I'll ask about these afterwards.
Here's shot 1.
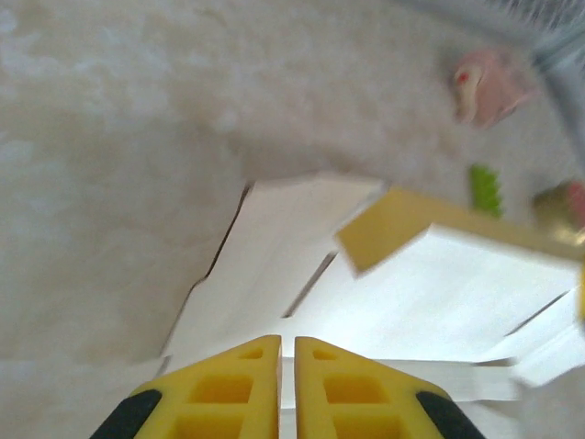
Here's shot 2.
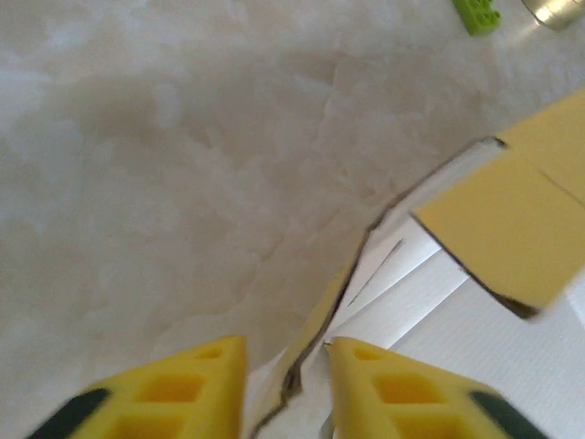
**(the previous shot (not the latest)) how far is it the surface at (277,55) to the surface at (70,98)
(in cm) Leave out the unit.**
17.9

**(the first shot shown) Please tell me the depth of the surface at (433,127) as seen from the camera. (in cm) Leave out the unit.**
40.6

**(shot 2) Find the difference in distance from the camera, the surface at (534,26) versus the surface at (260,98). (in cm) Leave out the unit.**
15.8

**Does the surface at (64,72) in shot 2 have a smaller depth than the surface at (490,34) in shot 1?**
yes

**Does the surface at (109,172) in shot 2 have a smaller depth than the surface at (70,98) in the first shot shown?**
yes

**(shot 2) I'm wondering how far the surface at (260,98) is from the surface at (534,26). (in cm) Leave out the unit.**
33.0

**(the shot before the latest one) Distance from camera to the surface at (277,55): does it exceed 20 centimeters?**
yes

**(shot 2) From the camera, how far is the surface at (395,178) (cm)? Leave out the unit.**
23.4

